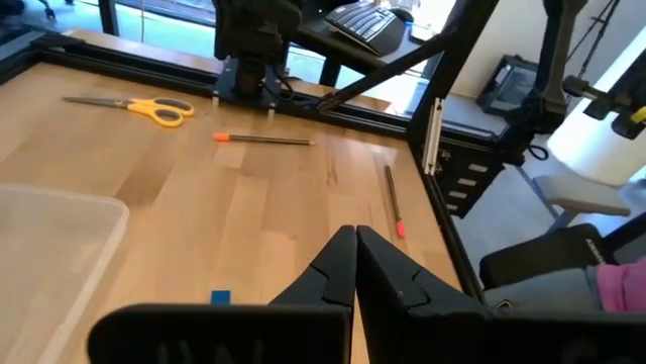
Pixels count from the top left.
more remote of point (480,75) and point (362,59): Point (480,75)
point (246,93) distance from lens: 25.0 in
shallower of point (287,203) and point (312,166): Point (287,203)
